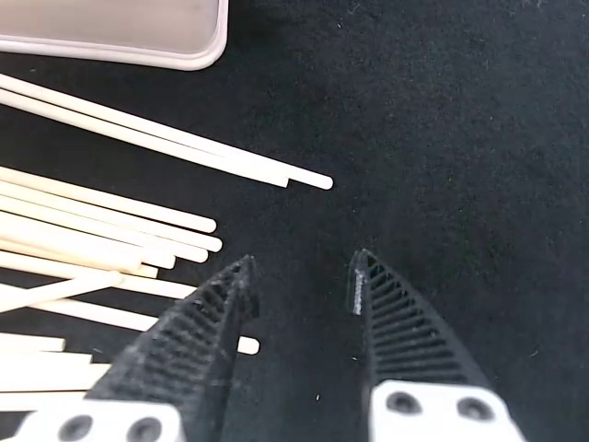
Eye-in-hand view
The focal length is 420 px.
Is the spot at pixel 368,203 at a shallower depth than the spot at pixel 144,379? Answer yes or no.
no

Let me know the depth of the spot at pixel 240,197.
18.1 centimeters

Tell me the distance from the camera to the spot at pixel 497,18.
22.1 centimeters

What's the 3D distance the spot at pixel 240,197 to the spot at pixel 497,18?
16.8 centimeters

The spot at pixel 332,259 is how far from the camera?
18.0 centimeters

